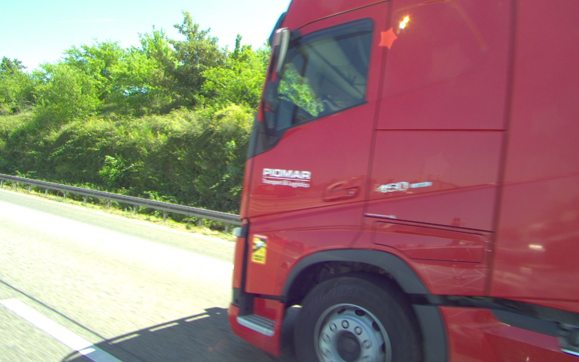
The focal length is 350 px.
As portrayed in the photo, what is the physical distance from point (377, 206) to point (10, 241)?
25.4ft

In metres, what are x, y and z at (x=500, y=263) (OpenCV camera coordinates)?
(1.25, 0.47, 2.04)

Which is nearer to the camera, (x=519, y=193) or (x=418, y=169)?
(x=519, y=193)

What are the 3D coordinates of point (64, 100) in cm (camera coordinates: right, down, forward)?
(-1710, -585, 2735)

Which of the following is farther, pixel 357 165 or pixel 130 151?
pixel 130 151

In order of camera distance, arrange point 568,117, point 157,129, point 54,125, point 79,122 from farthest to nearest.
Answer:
point 54,125 > point 79,122 > point 157,129 > point 568,117

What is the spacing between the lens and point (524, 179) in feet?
6.68

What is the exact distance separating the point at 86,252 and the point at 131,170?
1369cm

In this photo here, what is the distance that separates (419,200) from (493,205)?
43 centimetres

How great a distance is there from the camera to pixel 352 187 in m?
2.61

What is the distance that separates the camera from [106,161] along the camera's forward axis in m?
19.8

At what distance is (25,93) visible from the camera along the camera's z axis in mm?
37639

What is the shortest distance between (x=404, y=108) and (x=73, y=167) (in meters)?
25.7

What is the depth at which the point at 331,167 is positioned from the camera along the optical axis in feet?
9.02

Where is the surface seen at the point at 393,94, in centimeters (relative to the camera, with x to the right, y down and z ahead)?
(75, -60, 255)

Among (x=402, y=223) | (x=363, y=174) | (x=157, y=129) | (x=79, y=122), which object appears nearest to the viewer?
(x=402, y=223)

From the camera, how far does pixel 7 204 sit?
536 inches

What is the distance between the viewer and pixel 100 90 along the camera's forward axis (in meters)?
29.6

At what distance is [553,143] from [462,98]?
556mm

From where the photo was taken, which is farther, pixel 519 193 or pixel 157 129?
pixel 157 129

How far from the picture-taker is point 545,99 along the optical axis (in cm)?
204

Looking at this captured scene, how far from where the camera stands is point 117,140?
21.6m

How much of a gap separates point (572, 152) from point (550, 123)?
19 centimetres
